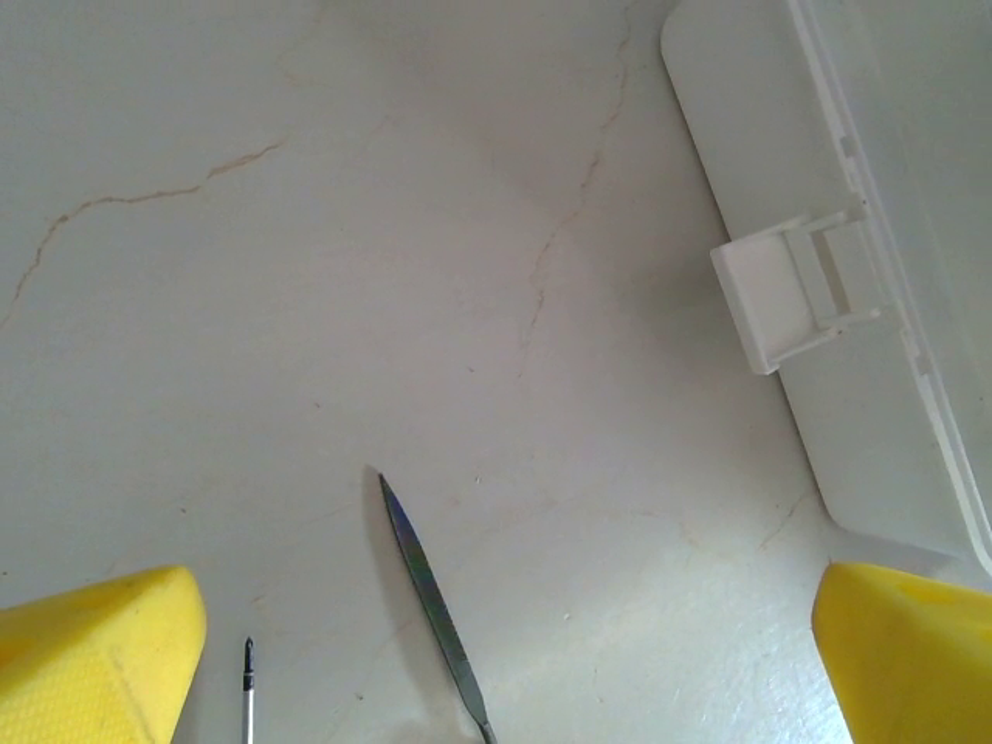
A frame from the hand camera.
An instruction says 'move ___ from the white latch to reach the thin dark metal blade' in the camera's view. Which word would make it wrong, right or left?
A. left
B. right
B.

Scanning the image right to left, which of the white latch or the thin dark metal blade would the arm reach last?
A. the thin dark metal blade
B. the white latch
A.

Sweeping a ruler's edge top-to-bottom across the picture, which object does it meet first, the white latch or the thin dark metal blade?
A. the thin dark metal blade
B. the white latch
B.

